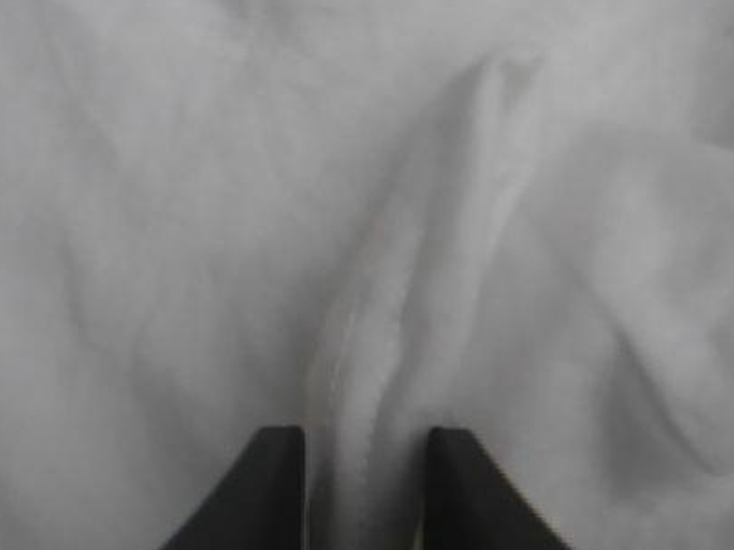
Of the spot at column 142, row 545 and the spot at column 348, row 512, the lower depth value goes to the spot at column 348, row 512.
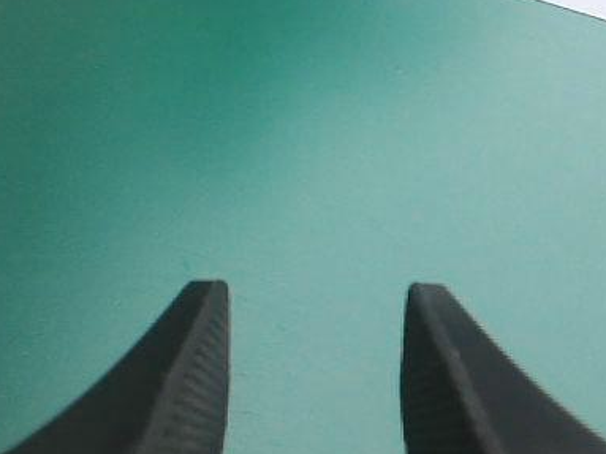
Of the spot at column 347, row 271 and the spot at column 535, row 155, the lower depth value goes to the spot at column 347, row 271.
